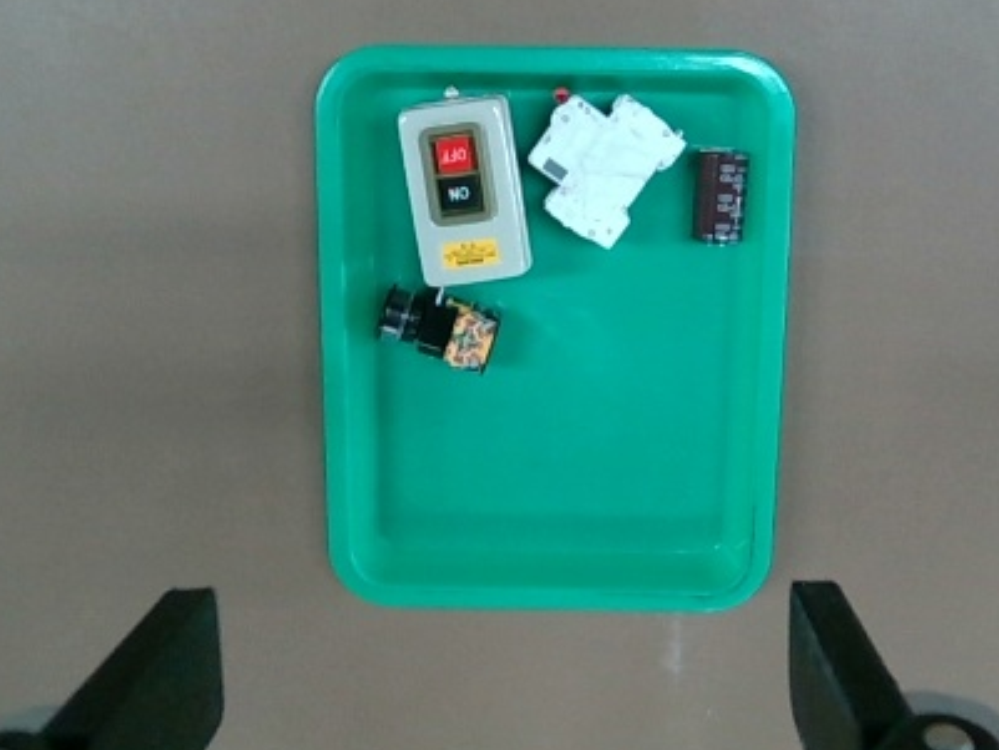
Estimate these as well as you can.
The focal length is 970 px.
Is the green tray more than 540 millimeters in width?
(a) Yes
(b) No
(b)
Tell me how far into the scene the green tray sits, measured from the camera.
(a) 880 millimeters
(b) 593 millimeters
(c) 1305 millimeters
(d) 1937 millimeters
(b)
